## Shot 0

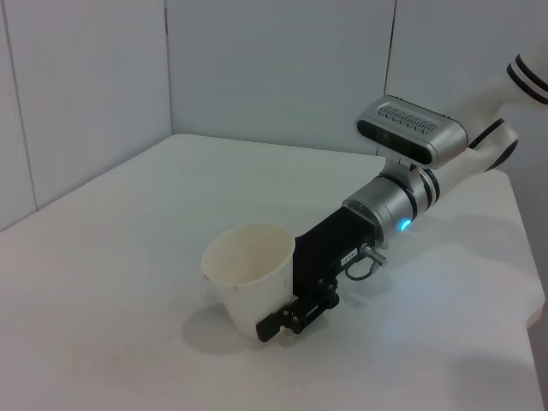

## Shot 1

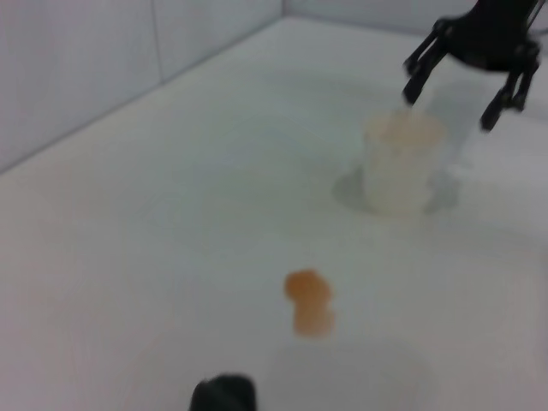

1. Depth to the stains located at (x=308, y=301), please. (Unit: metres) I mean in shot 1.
0.390 metres
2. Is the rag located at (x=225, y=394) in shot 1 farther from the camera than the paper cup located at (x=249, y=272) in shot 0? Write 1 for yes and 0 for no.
0
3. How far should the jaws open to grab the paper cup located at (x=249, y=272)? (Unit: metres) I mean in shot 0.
0.069 metres
